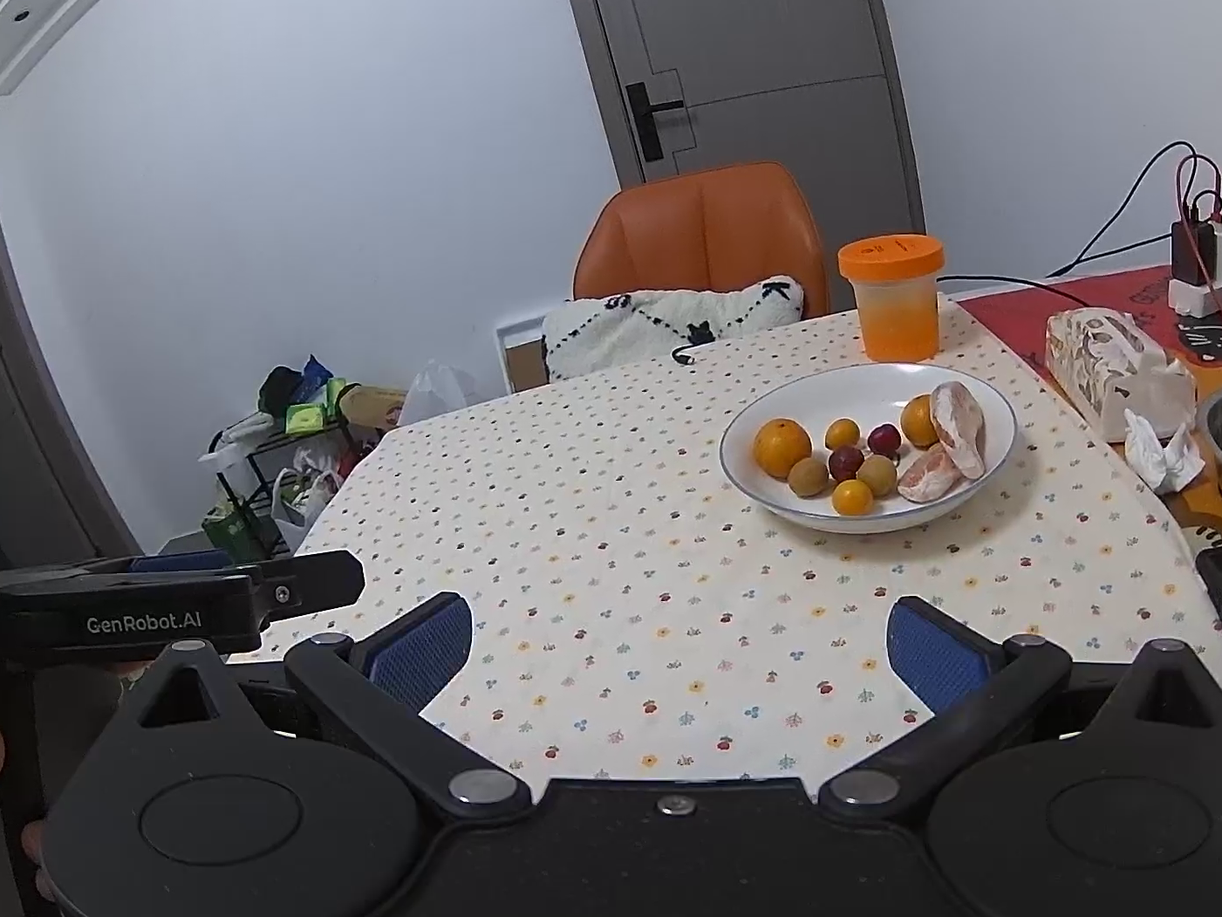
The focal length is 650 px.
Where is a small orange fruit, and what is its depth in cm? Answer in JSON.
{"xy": [854, 498], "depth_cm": 39.8}
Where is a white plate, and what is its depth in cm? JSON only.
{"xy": [873, 392], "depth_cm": 51.2}
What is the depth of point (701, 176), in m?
1.182
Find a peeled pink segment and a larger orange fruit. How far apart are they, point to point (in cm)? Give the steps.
Peeled pink segment: at (955, 412), depth ≈ 39.7 cm
Larger orange fruit: at (781, 443), depth ≈ 45.4 cm
Difference across the image ≈ 11.0 cm
Depth difference = 45.4 − 39.7 = 5.7 cm
Total distance = √(difference across the image² + depth difference²) = √(11.0² + 5.7²) = 12.4 cm
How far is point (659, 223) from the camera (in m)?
1.182
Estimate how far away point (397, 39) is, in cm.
155.7
